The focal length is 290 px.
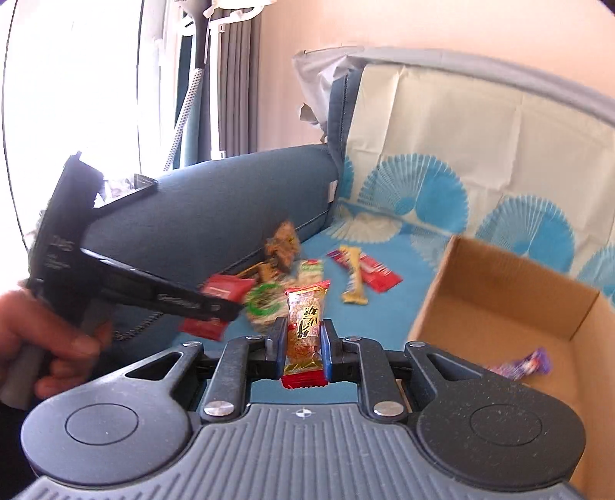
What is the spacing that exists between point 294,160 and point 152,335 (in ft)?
1.453

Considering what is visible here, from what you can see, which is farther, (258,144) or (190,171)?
(258,144)

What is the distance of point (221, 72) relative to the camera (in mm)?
691

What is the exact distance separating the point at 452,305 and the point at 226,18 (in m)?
0.874

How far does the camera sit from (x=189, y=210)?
1.159 ft

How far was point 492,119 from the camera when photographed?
486 millimetres

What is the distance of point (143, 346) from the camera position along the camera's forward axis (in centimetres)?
28.8

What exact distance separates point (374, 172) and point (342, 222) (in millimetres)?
144

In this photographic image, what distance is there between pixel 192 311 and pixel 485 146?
0.648 metres

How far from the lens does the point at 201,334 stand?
24.9 centimetres

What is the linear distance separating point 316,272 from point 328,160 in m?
0.342

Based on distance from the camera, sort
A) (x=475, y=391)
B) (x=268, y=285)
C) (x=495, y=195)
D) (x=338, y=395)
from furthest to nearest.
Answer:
(x=495, y=195)
(x=268, y=285)
(x=338, y=395)
(x=475, y=391)

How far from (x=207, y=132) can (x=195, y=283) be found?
637mm

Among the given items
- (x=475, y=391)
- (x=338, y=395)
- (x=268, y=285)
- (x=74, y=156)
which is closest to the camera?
(x=475, y=391)

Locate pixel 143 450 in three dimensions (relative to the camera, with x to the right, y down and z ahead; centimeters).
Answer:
(-3.1, 3.7, 3.9)

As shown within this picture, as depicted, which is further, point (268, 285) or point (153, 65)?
point (153, 65)

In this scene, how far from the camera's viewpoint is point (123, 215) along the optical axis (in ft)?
0.952

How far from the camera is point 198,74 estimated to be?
63.7 cm

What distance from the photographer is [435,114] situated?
549mm

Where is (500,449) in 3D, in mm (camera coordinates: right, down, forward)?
(38, 37, 37)

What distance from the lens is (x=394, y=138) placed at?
60.6 centimetres

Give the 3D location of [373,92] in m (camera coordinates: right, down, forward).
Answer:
(0.169, -0.408, 0.606)

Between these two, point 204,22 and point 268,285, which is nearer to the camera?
point 268,285
